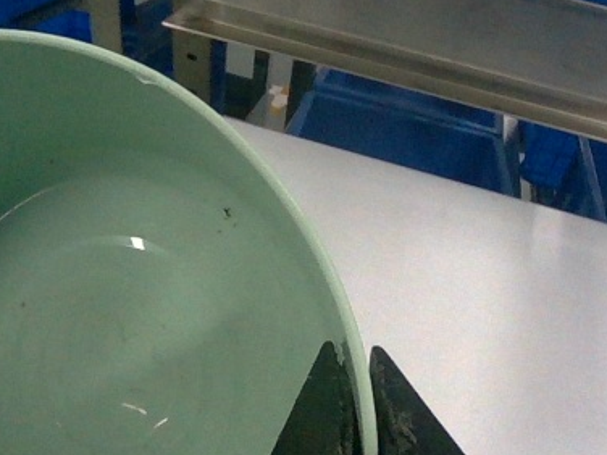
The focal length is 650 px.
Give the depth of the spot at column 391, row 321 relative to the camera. 468 mm
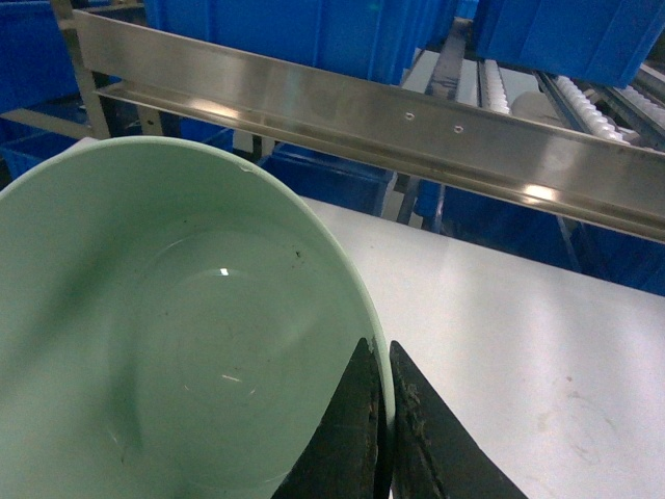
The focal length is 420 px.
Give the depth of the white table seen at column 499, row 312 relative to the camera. 497 mm
